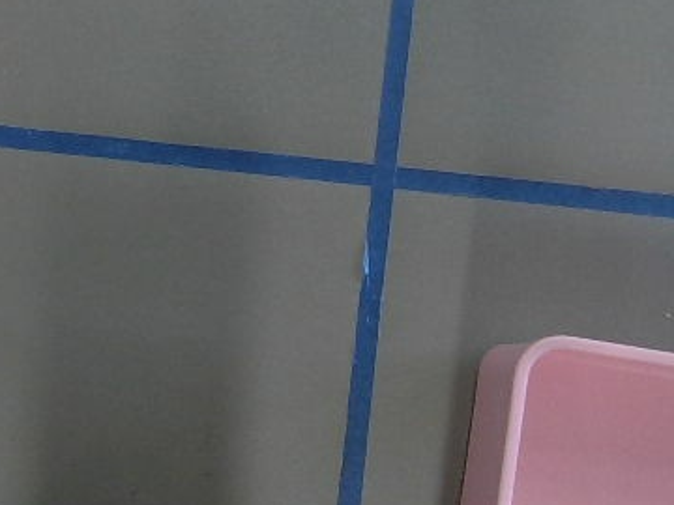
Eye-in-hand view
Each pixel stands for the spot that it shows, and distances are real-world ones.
(1) how far away is the point at (47, 309) from the point at (281, 120)
Solution: approximately 14 centimetres
(2) Guess how far the point at (115, 468) is from the lens.
Solution: approximately 38 centimetres
(3) Tell me the distance between the point at (244, 386) and the point at (343, 184).
Solution: approximately 10 centimetres
(4) How far is it from the point at (115, 468) over to the point at (195, 115)?
Solution: approximately 16 centimetres
